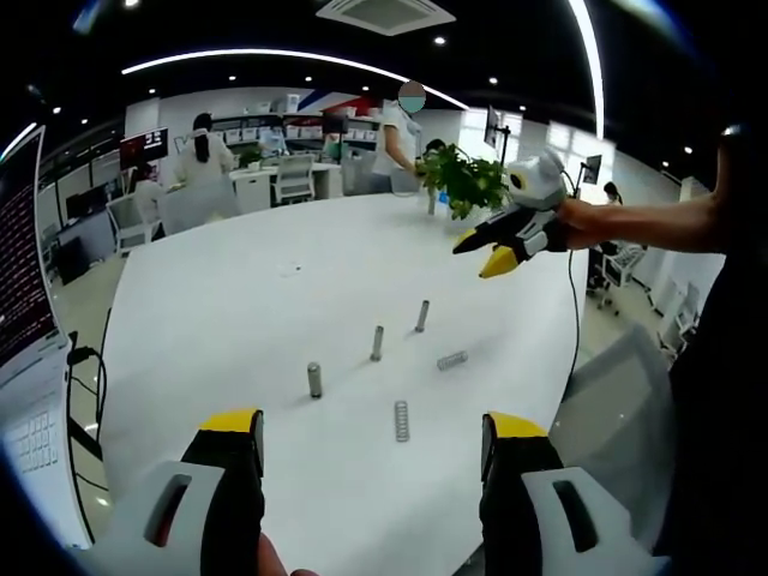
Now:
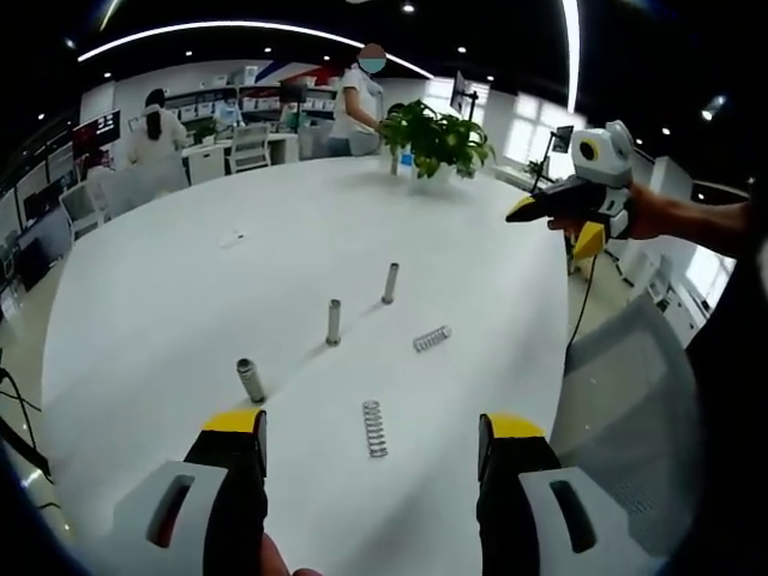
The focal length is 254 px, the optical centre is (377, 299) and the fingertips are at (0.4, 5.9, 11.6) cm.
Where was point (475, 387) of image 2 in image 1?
[484, 399]
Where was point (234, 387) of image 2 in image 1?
[296, 385]
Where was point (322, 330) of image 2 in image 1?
[367, 349]
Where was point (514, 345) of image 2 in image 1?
[521, 368]
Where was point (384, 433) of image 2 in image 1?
[409, 429]
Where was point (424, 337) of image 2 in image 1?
[446, 359]
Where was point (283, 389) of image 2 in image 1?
[333, 391]
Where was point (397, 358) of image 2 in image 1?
[425, 374]
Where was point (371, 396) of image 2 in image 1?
[402, 398]
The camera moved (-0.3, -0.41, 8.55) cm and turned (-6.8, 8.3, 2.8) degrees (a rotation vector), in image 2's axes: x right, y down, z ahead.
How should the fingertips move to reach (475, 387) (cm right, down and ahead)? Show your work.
Same point in image 1: (484, 399)
Lens distortion: too large to triangulate
Estimated depth ≈ 25.3 cm
Right of the camera ≈ 10.8 cm
Down from the camera ≈ 9.6 cm
From the fingertips = (right, down, depth) - fingertips = (10.8, 9.6, 25.3) - (0.4, 5.9, 11.6) = (10.4, 3.7, 13.7) cm
If I closed now, would that point be between the fingertips? no
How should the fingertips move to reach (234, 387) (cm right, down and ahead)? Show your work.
Same point in image 1: (296, 385)
Lens distortion: too large to triangulate
Estimated depth ≈ 21.1 cm
Right of the camera ≈ -14.1 cm
Down from the camera ≈ 8.6 cm
From the fingertips = (right, down, depth) - fingertips = (-14.1, 8.6, 21.1) - (0.4, 5.9, 11.6) = (-14.5, 2.7, 9.5) cm
If I closed now, would that point be between the fingertips? no
